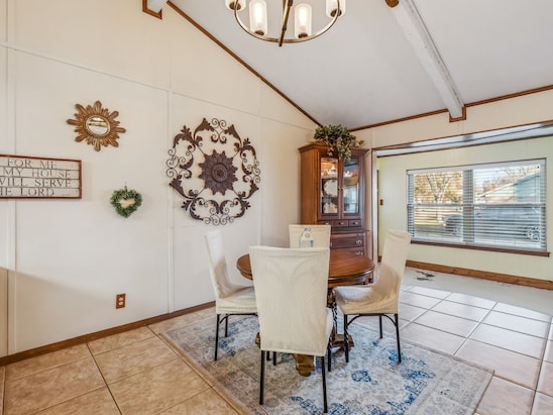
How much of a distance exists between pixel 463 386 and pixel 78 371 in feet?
8.68

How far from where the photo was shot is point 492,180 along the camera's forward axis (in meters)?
4.37

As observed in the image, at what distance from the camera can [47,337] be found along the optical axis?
7.62 ft

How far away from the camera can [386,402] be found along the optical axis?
1.71 meters

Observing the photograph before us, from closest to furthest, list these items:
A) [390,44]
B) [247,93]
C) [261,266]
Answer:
[261,266] → [390,44] → [247,93]

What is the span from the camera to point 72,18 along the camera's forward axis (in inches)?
94.5

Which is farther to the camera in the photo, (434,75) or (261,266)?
(434,75)

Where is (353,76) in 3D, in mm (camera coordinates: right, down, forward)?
(884, -1498, 3257)

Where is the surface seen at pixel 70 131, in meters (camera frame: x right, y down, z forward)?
(-1.69, -0.62, 2.38)

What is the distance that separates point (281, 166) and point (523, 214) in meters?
3.63

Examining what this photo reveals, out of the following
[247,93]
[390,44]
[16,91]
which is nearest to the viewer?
[16,91]

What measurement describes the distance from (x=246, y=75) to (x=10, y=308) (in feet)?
10.3

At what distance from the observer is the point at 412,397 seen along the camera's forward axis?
174 cm

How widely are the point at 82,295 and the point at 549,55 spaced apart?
451 cm

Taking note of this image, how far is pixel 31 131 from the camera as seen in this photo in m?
2.22

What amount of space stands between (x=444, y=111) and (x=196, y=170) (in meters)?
2.96

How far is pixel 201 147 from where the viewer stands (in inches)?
121

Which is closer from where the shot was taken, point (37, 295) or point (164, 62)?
point (37, 295)

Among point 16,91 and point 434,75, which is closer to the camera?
point 16,91

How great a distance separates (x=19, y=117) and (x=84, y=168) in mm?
525

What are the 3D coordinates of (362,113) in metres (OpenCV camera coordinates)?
(1.18, -1.28, 3.87)

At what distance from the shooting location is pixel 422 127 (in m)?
3.58

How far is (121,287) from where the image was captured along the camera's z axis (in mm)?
2651
